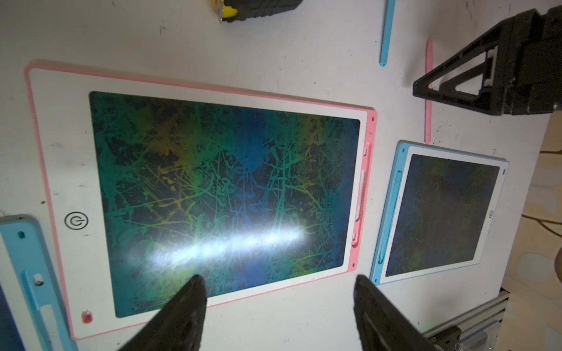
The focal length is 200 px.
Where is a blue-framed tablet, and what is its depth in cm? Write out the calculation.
Position in the image: (445, 185)
Endpoints: (428, 273), (453, 151)
Span in the image = sqrt((453 - 428)^2 + (273 - 151)^2) = 125 px
Actual span ≈ 18.9 cm
Depth = focal length * actual span / span in the image = 200 * 18.9 / 125 = 30.2 cm
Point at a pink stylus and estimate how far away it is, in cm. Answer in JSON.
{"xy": [430, 41], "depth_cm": 23.8}
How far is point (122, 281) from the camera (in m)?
0.160
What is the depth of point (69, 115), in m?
0.131
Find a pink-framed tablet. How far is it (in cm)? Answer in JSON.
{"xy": [215, 183], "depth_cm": 17.3}
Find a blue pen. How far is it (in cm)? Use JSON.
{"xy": [387, 29], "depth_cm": 21.1}
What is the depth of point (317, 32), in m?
0.184
